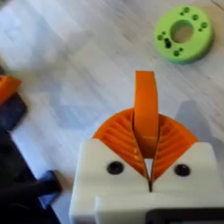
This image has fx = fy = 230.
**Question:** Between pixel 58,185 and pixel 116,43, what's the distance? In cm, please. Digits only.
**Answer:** 27.6

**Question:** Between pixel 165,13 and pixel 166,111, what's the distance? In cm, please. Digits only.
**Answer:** 16.7

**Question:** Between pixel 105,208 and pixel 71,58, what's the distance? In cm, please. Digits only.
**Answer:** 38.9

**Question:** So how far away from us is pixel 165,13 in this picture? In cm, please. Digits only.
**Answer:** 37.1

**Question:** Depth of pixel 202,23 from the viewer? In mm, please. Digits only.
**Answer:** 320

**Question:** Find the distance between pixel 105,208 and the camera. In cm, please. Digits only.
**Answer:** 10.5

